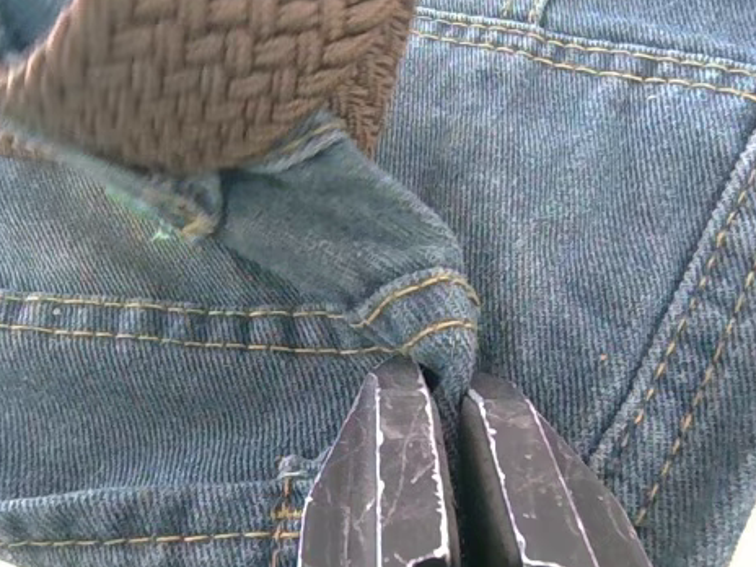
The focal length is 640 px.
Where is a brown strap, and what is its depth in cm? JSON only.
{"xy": [206, 33], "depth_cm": 7.7}
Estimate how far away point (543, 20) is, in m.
0.128
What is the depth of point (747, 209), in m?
0.103
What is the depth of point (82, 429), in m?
0.112
